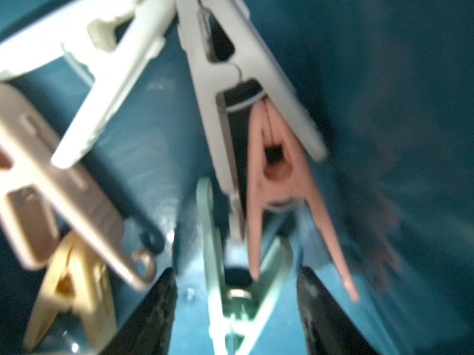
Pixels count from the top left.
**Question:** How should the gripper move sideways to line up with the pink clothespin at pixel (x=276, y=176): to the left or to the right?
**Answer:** right

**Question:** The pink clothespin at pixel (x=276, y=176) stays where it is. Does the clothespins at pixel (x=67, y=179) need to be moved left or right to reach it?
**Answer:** right

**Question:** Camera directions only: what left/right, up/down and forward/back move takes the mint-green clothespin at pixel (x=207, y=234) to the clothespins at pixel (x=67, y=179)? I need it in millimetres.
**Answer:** left 45 millimetres, up 18 millimetres, back 6 millimetres

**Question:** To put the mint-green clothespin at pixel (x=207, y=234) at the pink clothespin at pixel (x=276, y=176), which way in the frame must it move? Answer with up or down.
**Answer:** up

